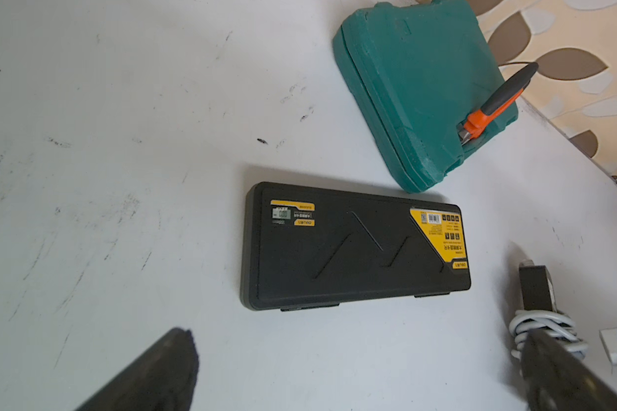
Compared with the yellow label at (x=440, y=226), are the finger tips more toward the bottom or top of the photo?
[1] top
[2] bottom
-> 2
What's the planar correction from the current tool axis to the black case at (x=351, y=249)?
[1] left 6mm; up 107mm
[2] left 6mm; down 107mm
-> 2
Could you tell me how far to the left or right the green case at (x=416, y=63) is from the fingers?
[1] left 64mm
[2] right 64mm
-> 2
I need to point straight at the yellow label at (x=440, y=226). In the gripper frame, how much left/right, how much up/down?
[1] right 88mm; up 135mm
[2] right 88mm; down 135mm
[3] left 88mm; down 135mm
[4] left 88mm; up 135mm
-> 2
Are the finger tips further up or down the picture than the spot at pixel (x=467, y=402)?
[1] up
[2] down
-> 1
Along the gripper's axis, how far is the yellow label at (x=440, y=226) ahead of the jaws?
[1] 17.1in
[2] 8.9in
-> 2
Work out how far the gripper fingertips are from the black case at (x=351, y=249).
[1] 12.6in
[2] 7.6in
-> 2
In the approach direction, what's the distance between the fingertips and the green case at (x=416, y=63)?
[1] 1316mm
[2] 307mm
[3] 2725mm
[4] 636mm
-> 2
